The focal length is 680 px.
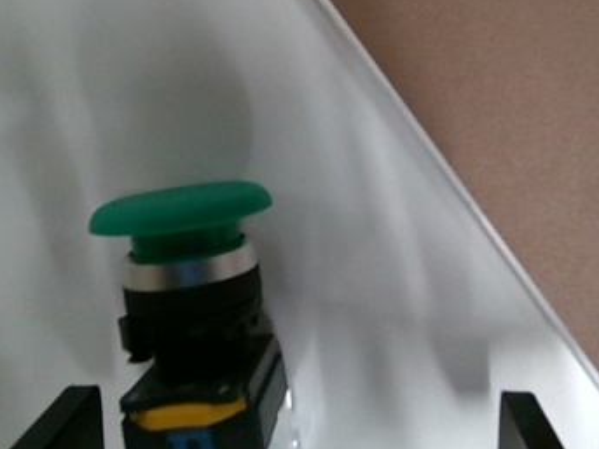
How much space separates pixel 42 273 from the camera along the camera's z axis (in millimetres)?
176

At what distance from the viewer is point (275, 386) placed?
0.155 m

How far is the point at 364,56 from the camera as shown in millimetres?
158

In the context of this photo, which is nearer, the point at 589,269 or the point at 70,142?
the point at 70,142

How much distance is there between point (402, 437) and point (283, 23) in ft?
0.345

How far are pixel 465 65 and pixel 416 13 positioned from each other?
0.082 ft

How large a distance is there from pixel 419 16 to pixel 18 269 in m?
0.148

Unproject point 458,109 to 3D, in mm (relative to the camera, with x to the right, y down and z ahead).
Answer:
(56, -40, 231)

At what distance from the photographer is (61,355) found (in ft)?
0.588

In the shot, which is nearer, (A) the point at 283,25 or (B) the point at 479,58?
(A) the point at 283,25

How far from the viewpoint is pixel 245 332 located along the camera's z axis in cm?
14.7

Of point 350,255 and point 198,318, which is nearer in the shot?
point 198,318

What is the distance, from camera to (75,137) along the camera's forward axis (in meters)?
0.168

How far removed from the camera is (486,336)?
16.4 cm

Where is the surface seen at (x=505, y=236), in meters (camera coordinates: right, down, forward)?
(0.073, 0.004, 0.237)

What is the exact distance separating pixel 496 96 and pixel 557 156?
3.0cm

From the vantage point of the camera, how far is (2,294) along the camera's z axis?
7.01 inches

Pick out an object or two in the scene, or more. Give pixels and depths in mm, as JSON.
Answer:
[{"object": "button", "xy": [187, 343], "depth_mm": 142}]
